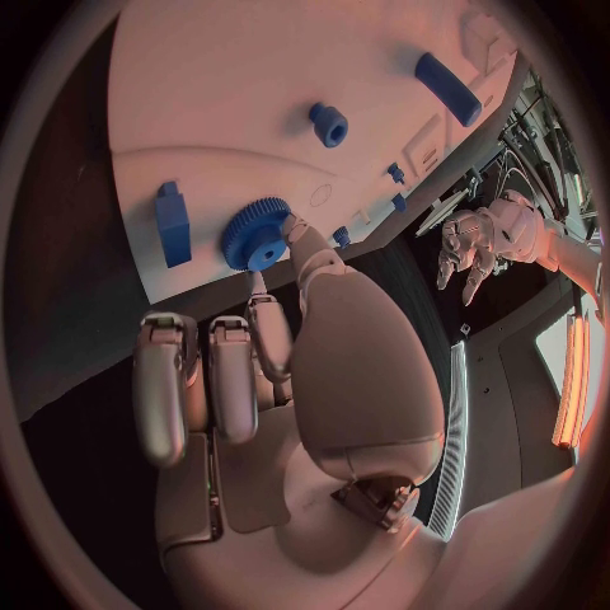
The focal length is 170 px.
- the spot at pixel (195, 311) / the small block near (172, 223) distance: 0.153 meters
- the spot at pixel (228, 244) ↔ the spot at pixel (336, 172) distance: 0.087 meters
